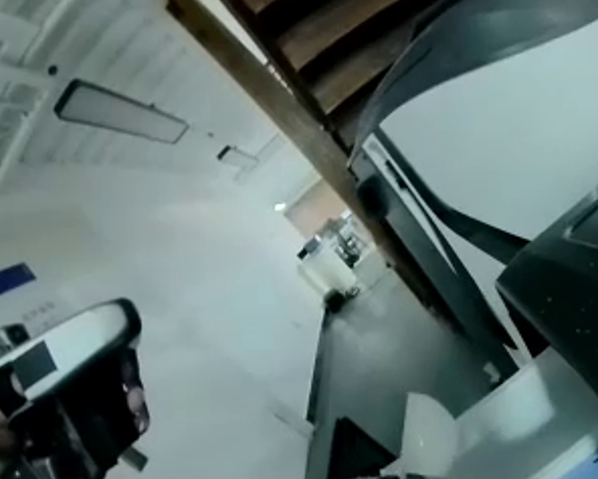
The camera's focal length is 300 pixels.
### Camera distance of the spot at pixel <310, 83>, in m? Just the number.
1.38

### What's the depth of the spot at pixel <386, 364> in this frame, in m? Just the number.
1.87

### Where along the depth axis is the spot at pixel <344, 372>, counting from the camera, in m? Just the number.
2.28

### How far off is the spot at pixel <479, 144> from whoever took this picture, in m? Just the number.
0.35

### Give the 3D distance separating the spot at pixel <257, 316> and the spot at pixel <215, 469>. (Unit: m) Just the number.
1.54

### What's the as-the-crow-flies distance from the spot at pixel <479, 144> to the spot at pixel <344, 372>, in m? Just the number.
2.26

